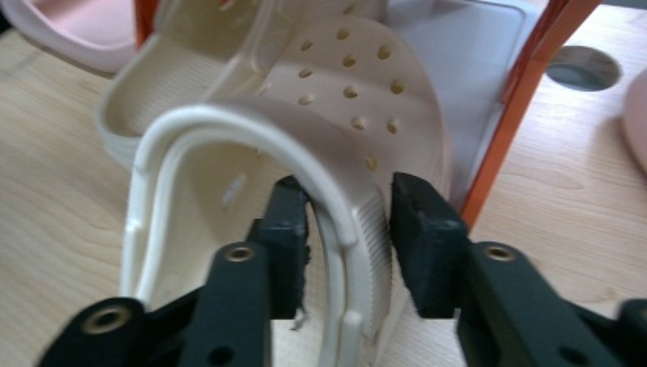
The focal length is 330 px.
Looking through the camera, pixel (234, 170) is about 0.160 meters away.
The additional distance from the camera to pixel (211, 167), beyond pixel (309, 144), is 0.050 meters.
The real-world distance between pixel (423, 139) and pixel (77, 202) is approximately 0.238 meters.
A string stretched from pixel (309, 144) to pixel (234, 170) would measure 0.079 meters.
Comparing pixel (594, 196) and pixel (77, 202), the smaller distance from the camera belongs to pixel (594, 196).
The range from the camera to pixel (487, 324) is 0.064 meters.
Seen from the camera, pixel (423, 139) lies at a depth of 0.148 meters.
